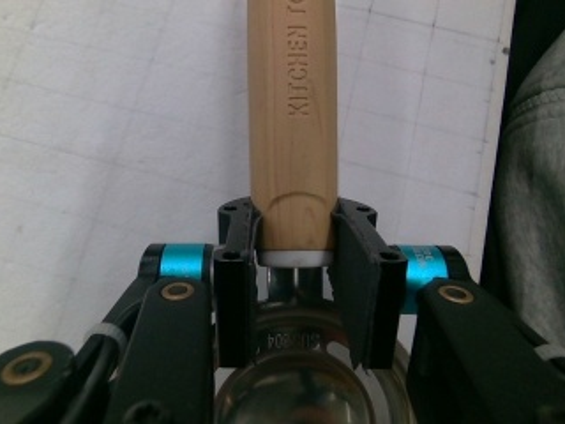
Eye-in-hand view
Of point (295, 18) and point (175, 151), nearest the camera position is point (295, 18).
The camera is separated from point (301, 25) by 0.09 metres.
The distance from the camera to point (408, 271) is 0.08 metres.
Taking depth into account, point (368, 257) and point (301, 25) are 0.06 metres apart.
